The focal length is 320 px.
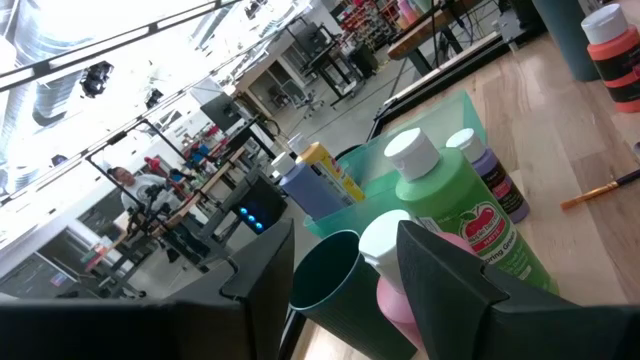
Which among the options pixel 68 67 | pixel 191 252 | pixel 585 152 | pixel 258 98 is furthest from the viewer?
pixel 258 98

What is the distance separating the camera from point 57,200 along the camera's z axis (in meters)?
3.455

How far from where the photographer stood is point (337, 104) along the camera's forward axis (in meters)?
4.965

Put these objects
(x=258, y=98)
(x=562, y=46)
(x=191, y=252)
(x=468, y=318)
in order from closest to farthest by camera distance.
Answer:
1. (x=468, y=318)
2. (x=562, y=46)
3. (x=191, y=252)
4. (x=258, y=98)

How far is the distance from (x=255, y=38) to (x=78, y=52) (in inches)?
101.37

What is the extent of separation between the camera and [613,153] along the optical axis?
28.7 centimetres

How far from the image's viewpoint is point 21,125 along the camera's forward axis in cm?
316.2

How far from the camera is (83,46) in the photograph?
8.615 feet

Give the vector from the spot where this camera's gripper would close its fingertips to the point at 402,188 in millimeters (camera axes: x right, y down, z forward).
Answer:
(40, -16, 95)

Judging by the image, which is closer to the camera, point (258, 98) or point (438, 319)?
point (438, 319)

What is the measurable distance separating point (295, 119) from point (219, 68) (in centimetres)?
129.7

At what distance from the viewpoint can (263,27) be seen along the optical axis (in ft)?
15.509

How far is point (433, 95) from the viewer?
0.723 meters

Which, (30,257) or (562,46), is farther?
(30,257)

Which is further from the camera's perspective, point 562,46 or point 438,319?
point 562,46

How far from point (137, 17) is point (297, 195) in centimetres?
344.5

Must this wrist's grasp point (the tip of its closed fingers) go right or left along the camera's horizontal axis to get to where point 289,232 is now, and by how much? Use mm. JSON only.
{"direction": "left", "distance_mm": 20}

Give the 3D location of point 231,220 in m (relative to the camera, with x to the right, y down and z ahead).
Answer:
(-1.003, 0.408, 3.573)

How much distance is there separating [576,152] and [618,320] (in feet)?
1.180

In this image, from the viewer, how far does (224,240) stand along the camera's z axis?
10.305 ft

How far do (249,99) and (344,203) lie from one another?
4.575m

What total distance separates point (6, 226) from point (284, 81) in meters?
3.704

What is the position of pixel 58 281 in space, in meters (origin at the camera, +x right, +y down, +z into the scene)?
(-2.751, 1.021, 3.337)

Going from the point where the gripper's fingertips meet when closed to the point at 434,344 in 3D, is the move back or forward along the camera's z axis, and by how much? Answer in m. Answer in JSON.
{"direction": "back", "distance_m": 0.030}

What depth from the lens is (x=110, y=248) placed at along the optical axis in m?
3.422

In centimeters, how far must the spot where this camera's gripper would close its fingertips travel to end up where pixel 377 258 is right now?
2.1

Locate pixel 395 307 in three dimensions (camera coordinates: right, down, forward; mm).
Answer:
(29, 50, 130)
